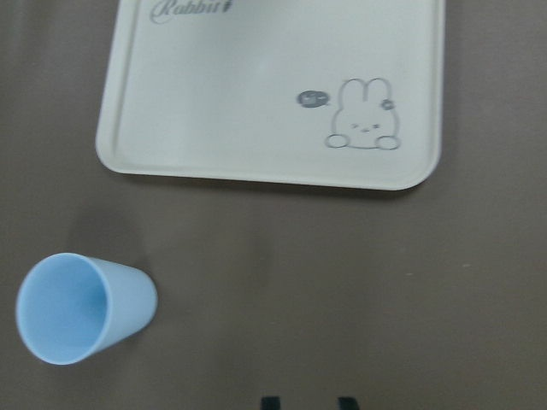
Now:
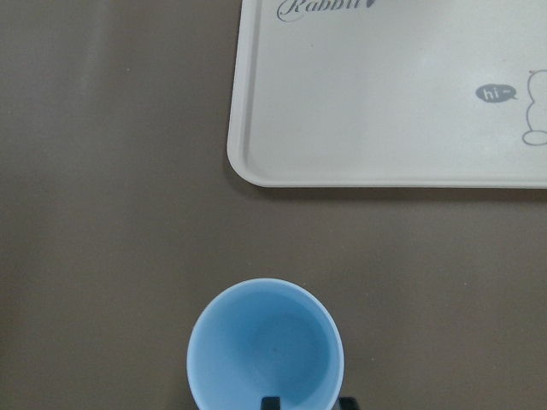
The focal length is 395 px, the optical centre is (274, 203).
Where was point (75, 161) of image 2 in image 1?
out of view
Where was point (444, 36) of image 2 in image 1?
[282, 43]
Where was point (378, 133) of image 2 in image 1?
[216, 131]
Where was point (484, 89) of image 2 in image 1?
[304, 95]
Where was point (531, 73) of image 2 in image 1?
[344, 81]
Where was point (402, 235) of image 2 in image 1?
[222, 217]
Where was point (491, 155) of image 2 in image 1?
[299, 155]
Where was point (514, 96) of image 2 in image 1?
[326, 103]
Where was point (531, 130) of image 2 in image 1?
[334, 134]
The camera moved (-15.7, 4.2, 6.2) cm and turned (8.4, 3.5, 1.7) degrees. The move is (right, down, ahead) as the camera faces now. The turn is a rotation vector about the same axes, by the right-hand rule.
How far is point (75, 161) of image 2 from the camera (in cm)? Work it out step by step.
Match in image 1: out of view, so can't triangulate
Depth ≈ 34.1 cm
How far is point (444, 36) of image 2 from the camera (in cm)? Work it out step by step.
Match in image 1: (282, 43)
Lens distortion: small
Corrected for the turn = (282, 43) rotated by (-8.4, -3.5, -1.7) degrees = (254, 107)
Disparity in x = 254 - 444 = -190 px
Pixels from centre = 254 - 274 = -20 px
Depth = (focal length * move right - pixels from centre * move ahead) / disparity = (395 * (-15.7) - (-20) * 6.2) / (-190) = (-6201.5 - (-124)) / (-190) = -6077.5 / (-190) = 32.0 cm
